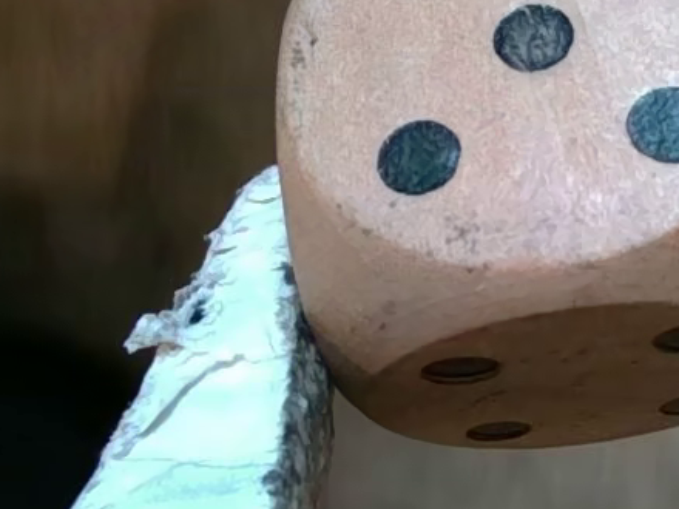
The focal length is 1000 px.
At what distance from the camera does the spot at [84, 179] appear? In cm, please.
about 54.4 cm

depth from camera for the spot at [81, 145]
In cm, please.
about 53.8 cm

Find the distance between the spot at [173, 162] and the spot at [147, 127]. In cm, please.
about 2.2 cm

Could you tell me how far apart the spot at [179, 70] and the spot at [118, 131] really are? In cm, please.
about 4.7 cm

How far is the spot at [118, 159] to the spot at [84, 179]? In cm, please.
about 2.2 cm

What distance is the spot at [147, 127] from the camera at? In cm, please.
about 52.9 cm

In this picture, how far from the camera is the spot at [118, 159]? In cm, please.
about 53.8 cm

Depth estimate for the spot at [173, 162], please. In cm, please.
about 53.4 cm

